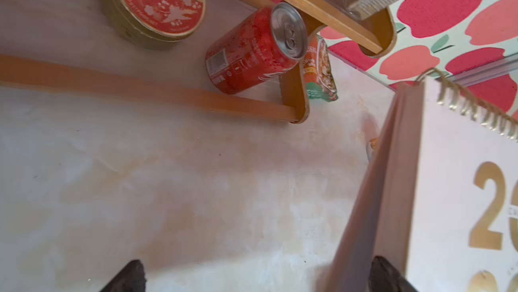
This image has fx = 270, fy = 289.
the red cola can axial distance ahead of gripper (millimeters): 189
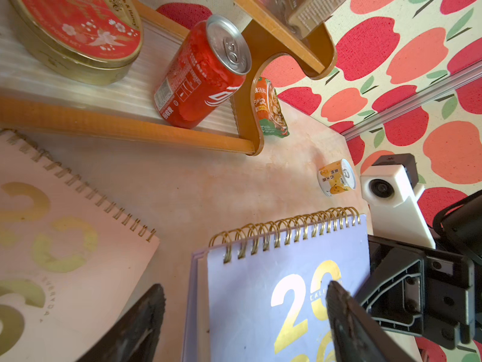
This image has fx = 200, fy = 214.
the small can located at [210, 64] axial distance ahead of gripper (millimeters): 136
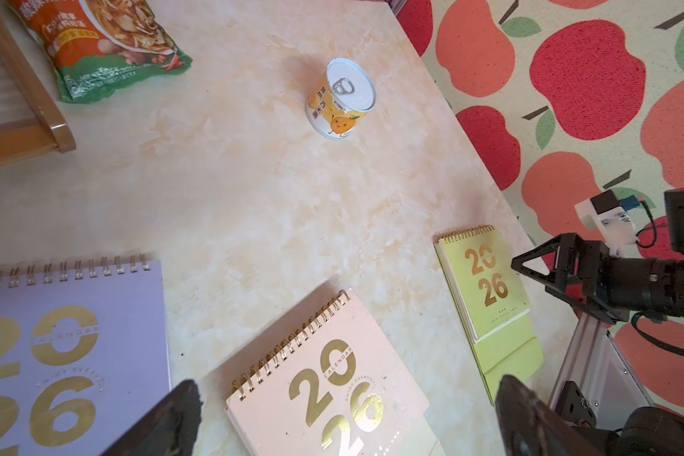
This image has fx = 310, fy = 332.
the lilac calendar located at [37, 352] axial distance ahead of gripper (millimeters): 82
